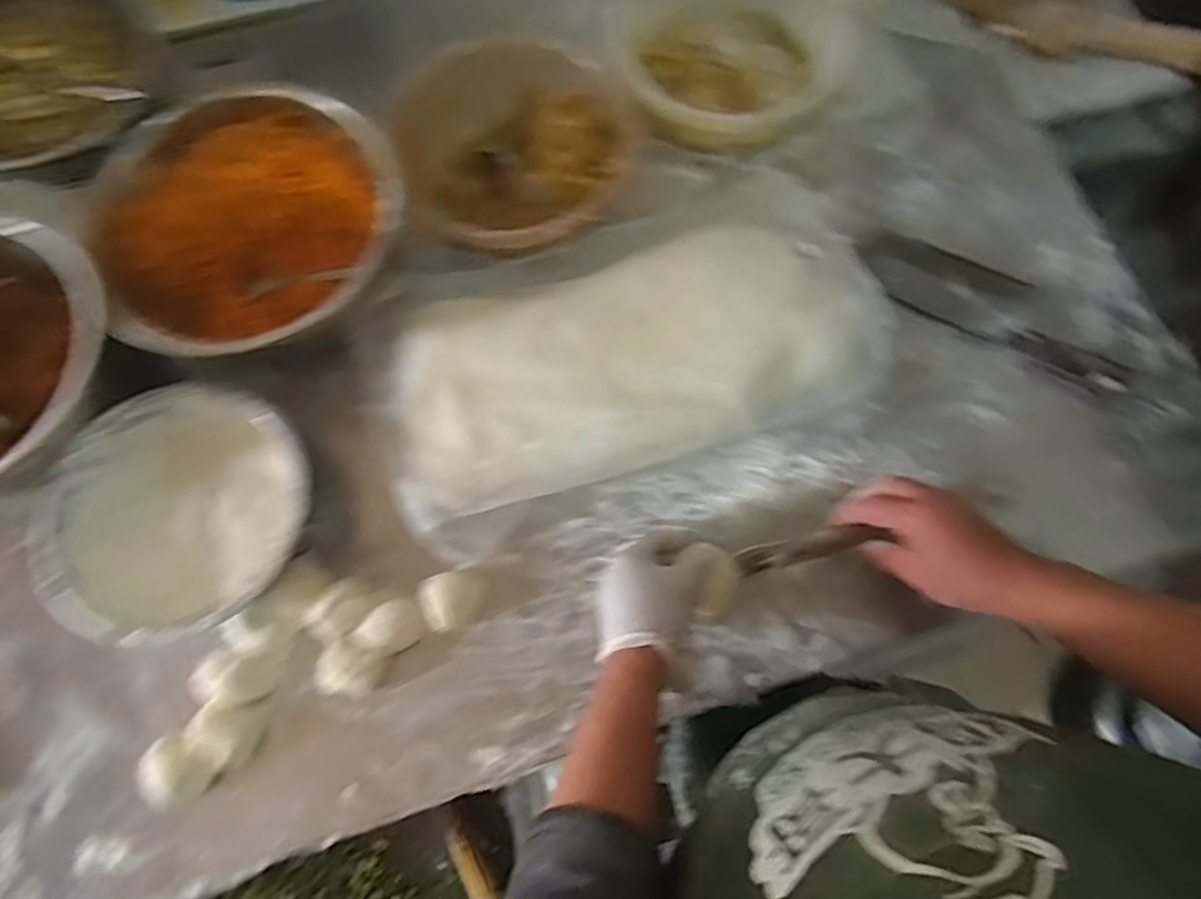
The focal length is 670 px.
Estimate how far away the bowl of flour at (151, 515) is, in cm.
60.6
